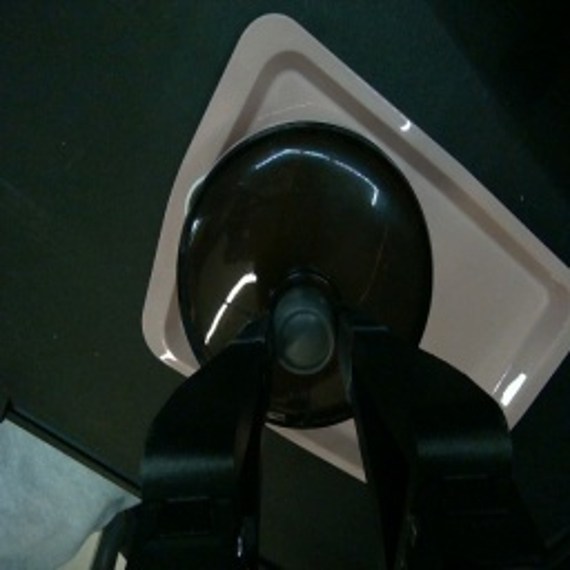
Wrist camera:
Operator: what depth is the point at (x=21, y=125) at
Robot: 183 mm.
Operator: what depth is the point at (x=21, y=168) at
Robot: 190 mm.
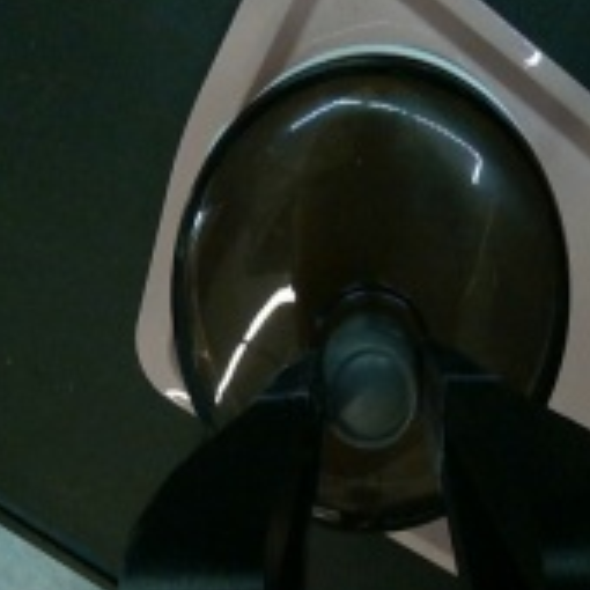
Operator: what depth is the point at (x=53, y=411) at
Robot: 253 mm.
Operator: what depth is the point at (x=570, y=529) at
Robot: 69 mm.
